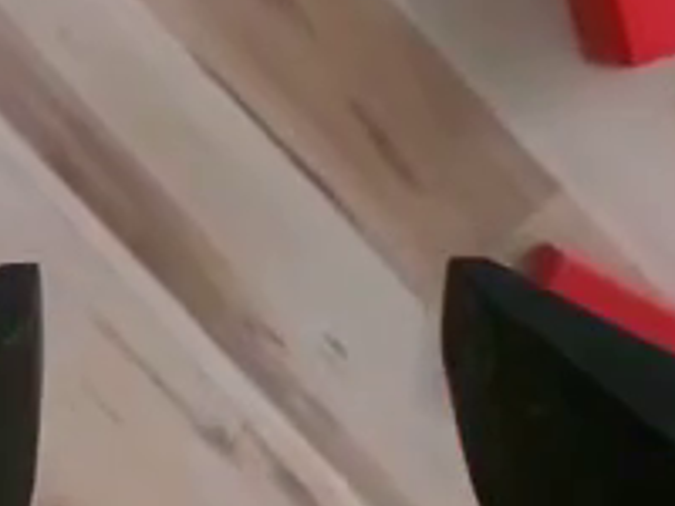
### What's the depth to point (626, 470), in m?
0.079 metres

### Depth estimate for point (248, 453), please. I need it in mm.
283 millimetres

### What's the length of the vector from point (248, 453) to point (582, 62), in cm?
12.7 centimetres

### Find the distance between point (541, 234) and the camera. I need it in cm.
27.9 centimetres

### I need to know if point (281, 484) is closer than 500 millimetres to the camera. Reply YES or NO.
YES

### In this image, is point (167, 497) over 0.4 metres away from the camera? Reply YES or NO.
NO

